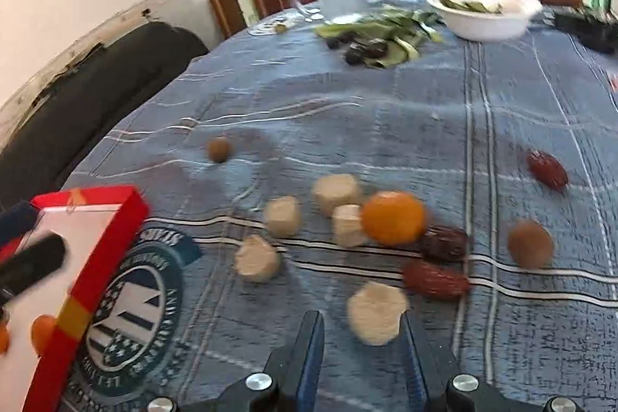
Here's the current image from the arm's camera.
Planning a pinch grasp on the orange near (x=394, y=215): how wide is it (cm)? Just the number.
3.3
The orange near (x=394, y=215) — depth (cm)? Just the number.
16.4
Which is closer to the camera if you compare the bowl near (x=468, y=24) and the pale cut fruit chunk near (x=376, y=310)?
pale cut fruit chunk
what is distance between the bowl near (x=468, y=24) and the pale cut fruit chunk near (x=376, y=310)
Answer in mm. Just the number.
354
